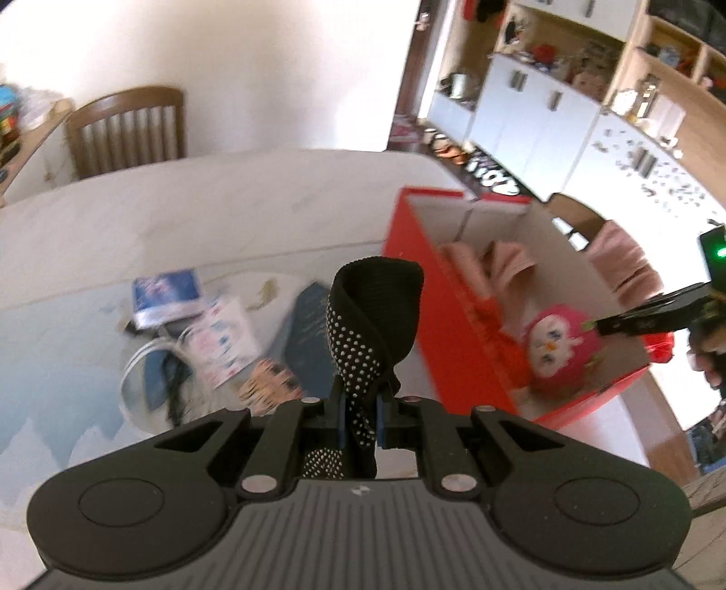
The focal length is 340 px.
As for the spot at pixel (470, 36) and the spot at pixel (233, 312), the farther away is the spot at pixel (470, 36).
As for the spot at pixel (146, 412) and the spot at pixel (115, 331), the farther away is the spot at pixel (115, 331).
As for the spot at pixel (239, 366) and the spot at pixel (422, 112), the farther away is the spot at pixel (422, 112).
From the look of it, the spot at pixel (634, 350) is 28.3 centimeters from the camera.
The spot at pixel (470, 36) and the spot at pixel (422, 112) are 92.9 centimeters apart.
Straight-line distance, the spot at pixel (239, 366) to the spot at pixel (115, 331): 15.6 centimeters.
